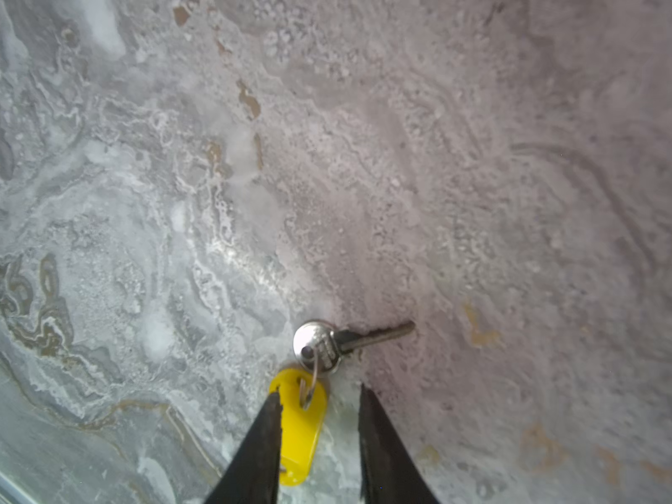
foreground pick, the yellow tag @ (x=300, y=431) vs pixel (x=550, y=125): Pixel (x=550, y=125).
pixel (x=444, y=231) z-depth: 3.4 inches.
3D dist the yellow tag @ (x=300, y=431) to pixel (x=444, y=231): 3.1 inches.
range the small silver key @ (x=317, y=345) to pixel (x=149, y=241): 2.9 inches.
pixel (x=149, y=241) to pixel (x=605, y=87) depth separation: 1.2 inches.
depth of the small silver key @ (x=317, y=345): 3.9 inches.
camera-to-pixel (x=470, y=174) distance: 3.2 inches.
